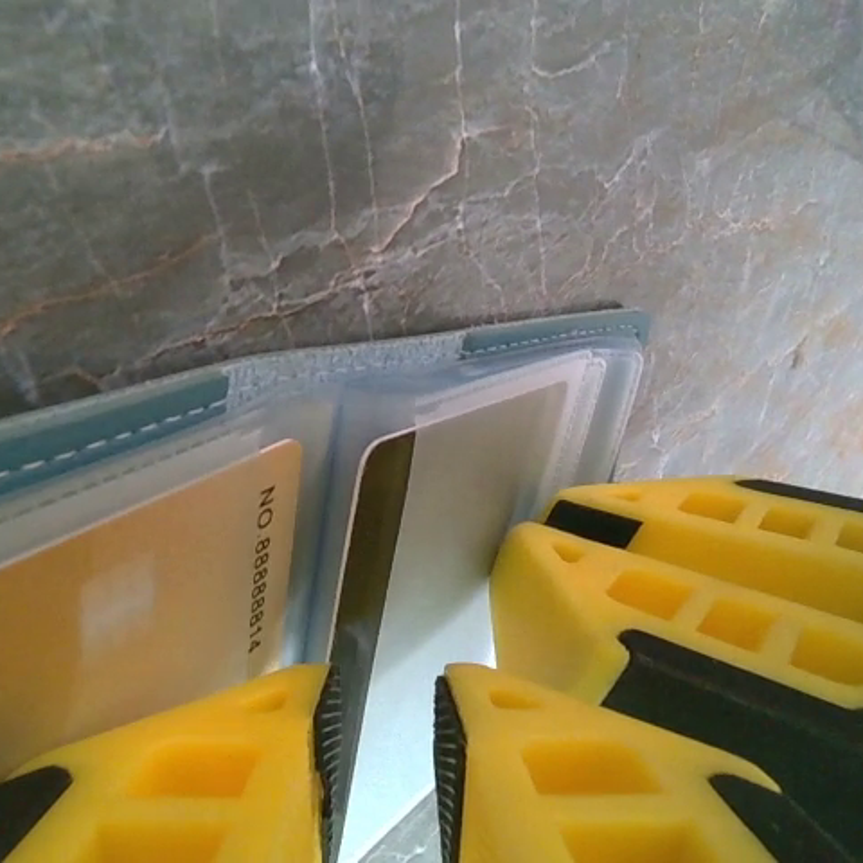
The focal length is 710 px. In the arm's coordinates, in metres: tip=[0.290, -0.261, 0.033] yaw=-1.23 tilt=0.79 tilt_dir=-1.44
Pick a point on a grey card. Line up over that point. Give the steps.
Grey card: at (480, 477)
Spot straight below the gripper: (322, 639)
Error right in the image ≈ 0.034 m
Error up in the image ≈ 0.011 m
Image right, in the arm's axes = (cos(yaw), sin(yaw)) = (cos(-1.23), sin(-1.23)) = (0.334, -0.942)
Image up, in the arm's axes = (-sin(yaw), cos(yaw)) = (0.942, 0.334)
Move = error right * image right + error up * image up = 0.034 * (0.334, -0.942) + 0.011 * (0.942, 0.334) = (0.022, -0.028) m
New position = tip + move = (0.290, -0.261) + (0.022, -0.028) = (0.312, -0.289) m
Length of the move = sqrt(0.022^2 + (-0.028)^2) = 0.036 m
Already lined up (within 0.02 m)? 0.036 >= 0.02, so no
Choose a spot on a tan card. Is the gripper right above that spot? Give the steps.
Tan card: at (47, 630)
Spot straight below the gripper: (322, 639)
Error right in the image ≈ -0.032 m
Error up in the image ≈ 0.030 m
Image right, in the arm's axes = (cos(yaw), sin(yaw)) = (cos(-1.23), sin(-1.23)) = (0.334, -0.942)
Image up, in the arm's axes = (-sin(yaw), cos(yaw)) = (0.942, 0.334)
Move = error right * image right + error up * image up = -0.032 * (0.334, -0.942) + 0.030 * (0.942, 0.334) = (0.018, 0.040) m
New position = tip + move = (0.290, -0.261) + (0.018, 0.040) = (0.308, -0.221) m
Length of the move = sqrt(0.018^2 + 0.040^2) = 0.044 m
Lined up (within 0.02 m)? 0.044 >= 0.02, so no
